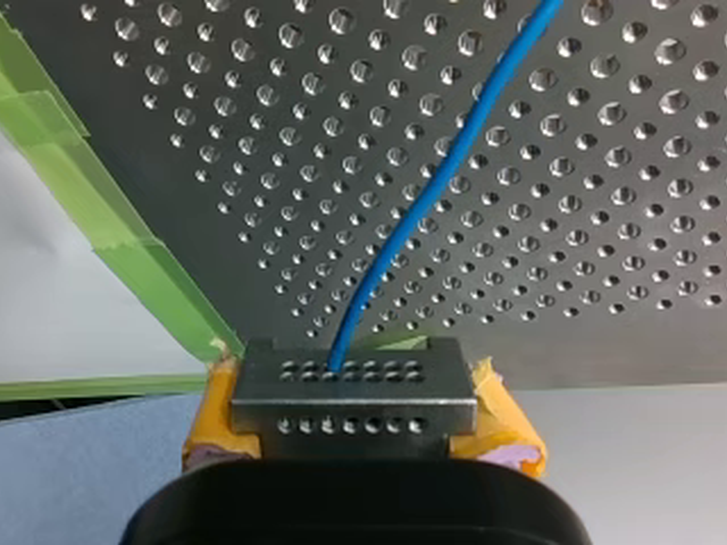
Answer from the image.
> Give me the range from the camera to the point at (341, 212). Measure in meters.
0.311 meters.
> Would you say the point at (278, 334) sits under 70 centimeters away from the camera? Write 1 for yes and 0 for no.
1
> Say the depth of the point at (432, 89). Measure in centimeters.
25.4 centimeters.
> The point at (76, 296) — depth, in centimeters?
40.7 centimeters.
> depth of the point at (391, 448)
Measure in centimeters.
11.8 centimeters.
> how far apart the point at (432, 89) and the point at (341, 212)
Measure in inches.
3.1 inches.
